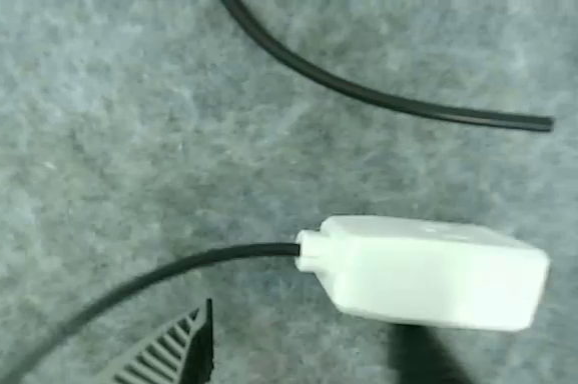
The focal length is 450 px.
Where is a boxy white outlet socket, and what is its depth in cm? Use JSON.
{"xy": [430, 271], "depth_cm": 10.1}
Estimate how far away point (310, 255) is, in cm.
11.0
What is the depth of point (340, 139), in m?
0.122
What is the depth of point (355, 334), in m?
0.136
